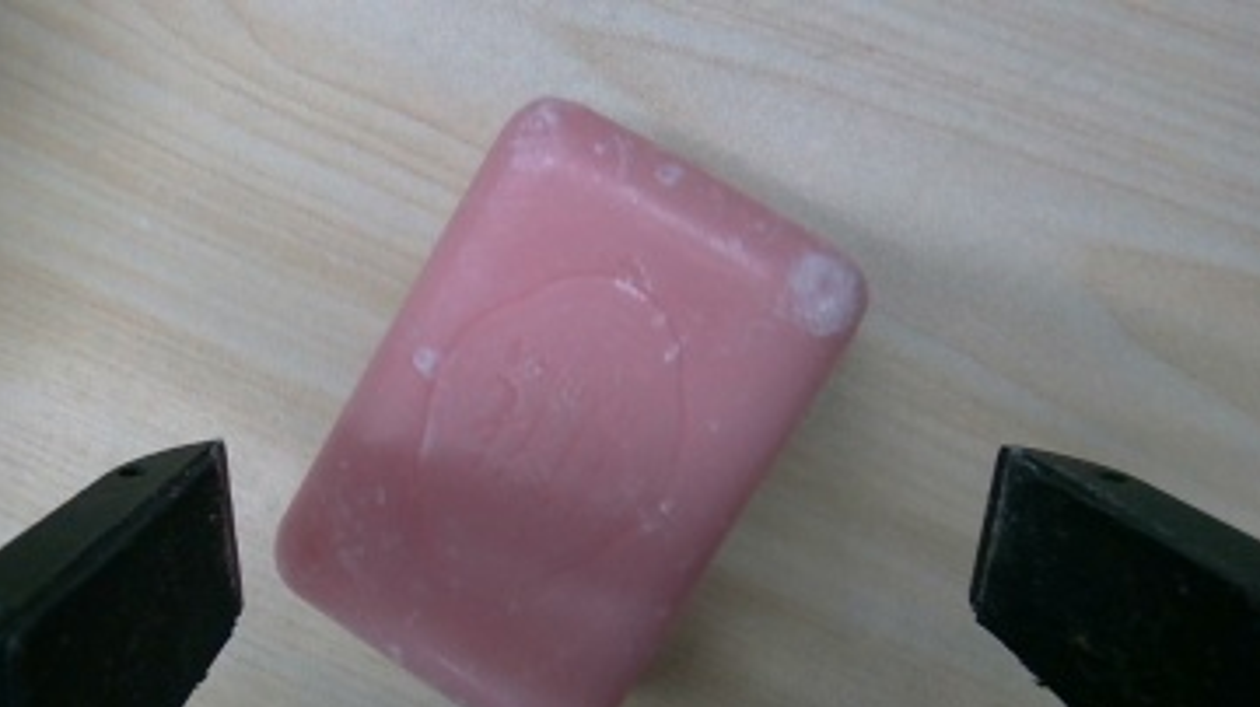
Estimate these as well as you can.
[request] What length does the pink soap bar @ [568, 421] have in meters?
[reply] 0.074
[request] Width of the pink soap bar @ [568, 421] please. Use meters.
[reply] 0.049
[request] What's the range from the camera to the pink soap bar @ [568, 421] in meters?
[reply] 0.094
